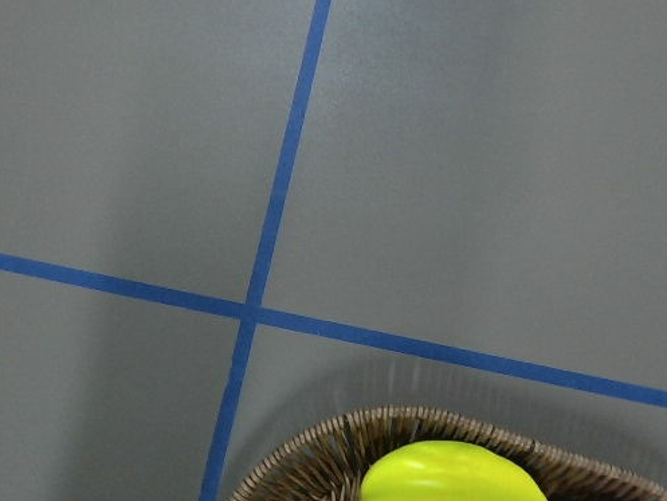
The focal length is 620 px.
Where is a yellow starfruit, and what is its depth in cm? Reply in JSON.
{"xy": [430, 489], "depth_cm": 31.1}
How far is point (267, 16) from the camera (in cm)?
41.5
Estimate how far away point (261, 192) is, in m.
0.397
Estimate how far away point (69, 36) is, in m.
0.409
